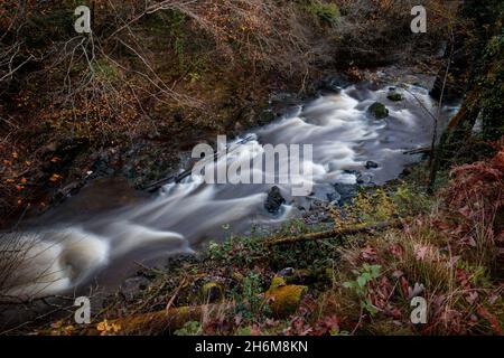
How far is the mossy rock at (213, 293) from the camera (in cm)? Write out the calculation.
Endpoints: (212, 282), (212, 302)
Actual size: about 25.3 cm
Apparent size = 302 - 282 = 20 px
Focal length: about 360 px
Distance from the camera = focal length * actual size / apparent size = 360 * 25.3 / 20 = 455.4 cm
